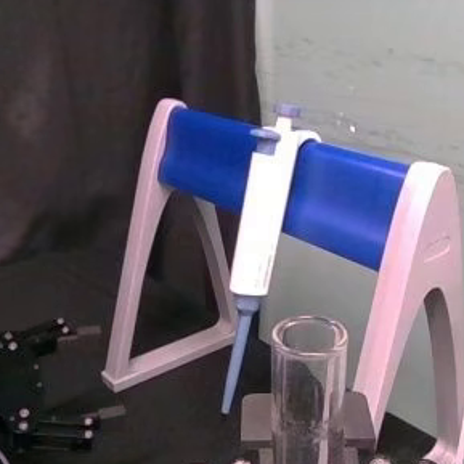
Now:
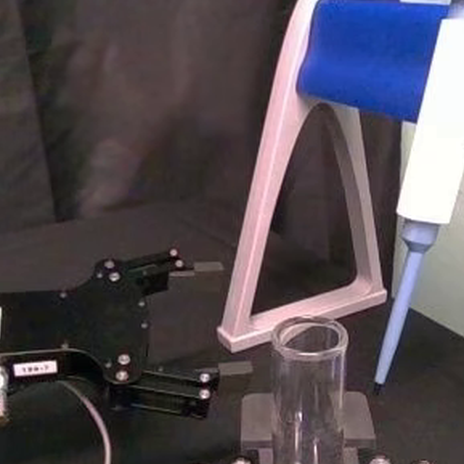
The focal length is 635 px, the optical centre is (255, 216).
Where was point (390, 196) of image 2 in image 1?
hidden
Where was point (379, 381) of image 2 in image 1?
[225, 412]
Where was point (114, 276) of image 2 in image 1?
[13, 346]
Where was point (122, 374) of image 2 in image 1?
[23, 425]
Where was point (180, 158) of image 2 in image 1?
[65, 213]
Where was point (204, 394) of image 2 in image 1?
[88, 434]
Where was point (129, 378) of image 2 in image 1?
[28, 427]
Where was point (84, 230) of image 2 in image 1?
out of view
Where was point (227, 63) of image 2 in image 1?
[105, 129]
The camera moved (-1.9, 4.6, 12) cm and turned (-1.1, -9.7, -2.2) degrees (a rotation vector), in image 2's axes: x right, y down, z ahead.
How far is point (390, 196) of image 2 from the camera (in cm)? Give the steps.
Match in image 1: hidden, so can't triangulate
Depth ≈ 92.3 cm
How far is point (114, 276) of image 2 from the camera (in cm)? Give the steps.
Match in image 1: (13, 346)
Lens distortion: small
Without the rotation = (13, 346) rotated by (1.1, 9.7, 2.2) degrees = (126, 321)
Shift in y = 321 - 276 = 45 px
Pixels from centre = 321 - 216 = 105 px
Depth = (focal length × move down - pixels from centre × move ahead) / shift = (635 × 4.6 - 105 × 12) / 45 = (2921 - 1260) / 45 = 1661 / 45 = 36.9 cm
